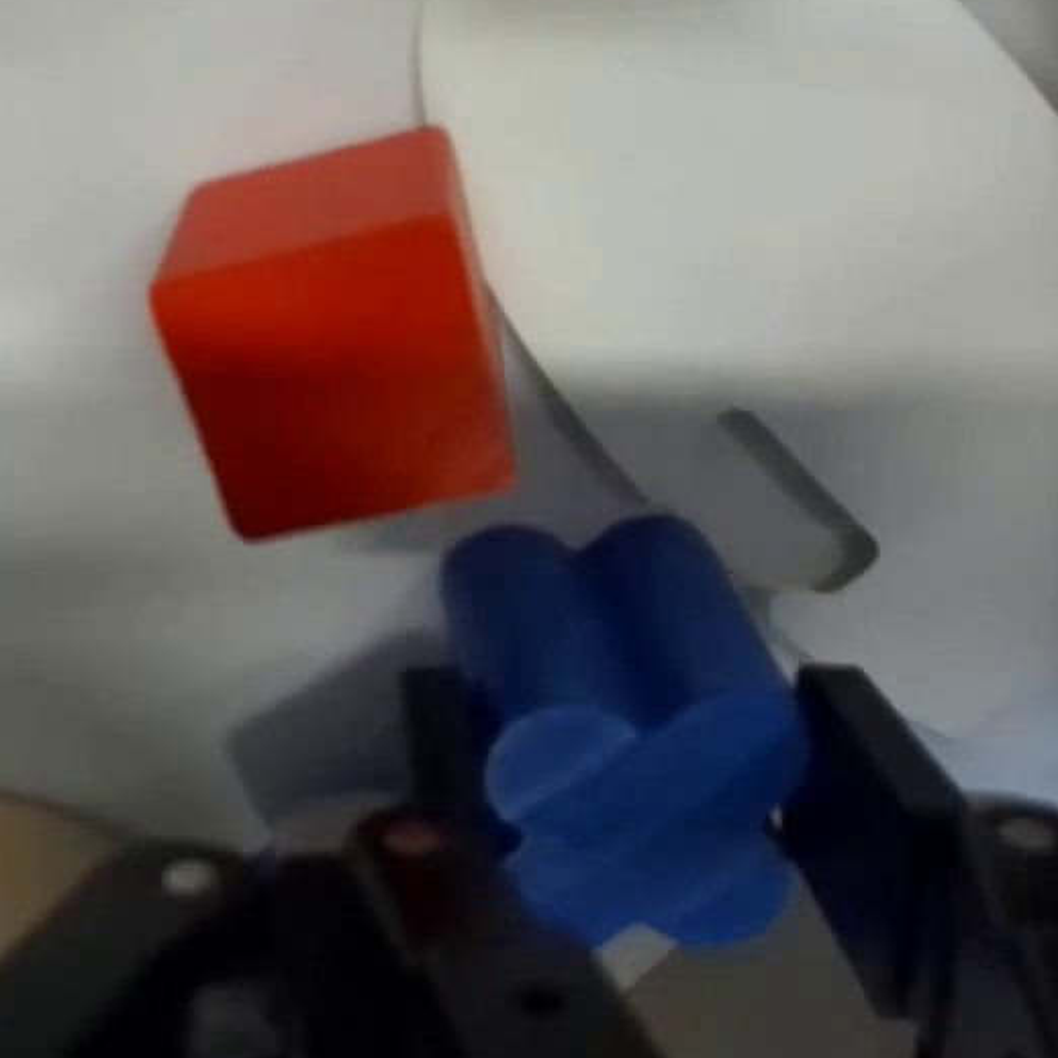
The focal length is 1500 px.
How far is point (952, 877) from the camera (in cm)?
12.4
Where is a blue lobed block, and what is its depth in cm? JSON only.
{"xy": [634, 766], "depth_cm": 15.4}
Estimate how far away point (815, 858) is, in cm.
15.8
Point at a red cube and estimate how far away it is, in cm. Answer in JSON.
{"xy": [344, 356], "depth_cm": 13.8}
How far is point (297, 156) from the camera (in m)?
0.16
